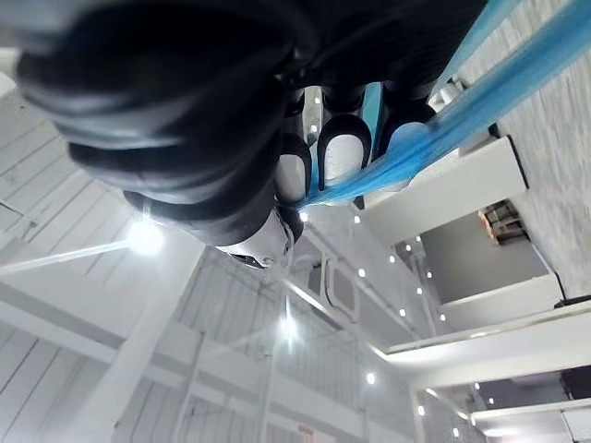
Can you tell how far the point at (463,21) is from the camera? Round it. Spell it out. -> six centimetres
If you stretched a string from the point at (438,27) straight to the point at (505,94), how long would it be? Round it. Spell it out. -> four centimetres
How far are the point at (291,62) and the point at (434,65) from each other? Round it. Spell it out. -> four centimetres
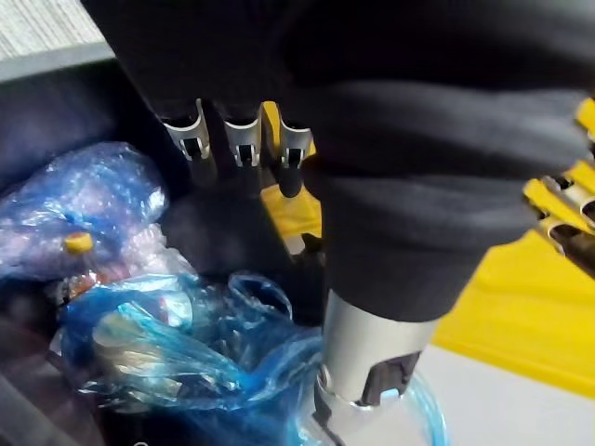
Can you tell how far the point at (562,137) is from the camera? Round it. Spell it out. -> six centimetres
If you stretched a string from the point at (375,153) straight to the point at (393,185), how long would it be? Round it. Spell it out. -> one centimetre
How far are the point at (474,254) and the point at (553,98) from each other? Round it. Spell it out. -> four centimetres
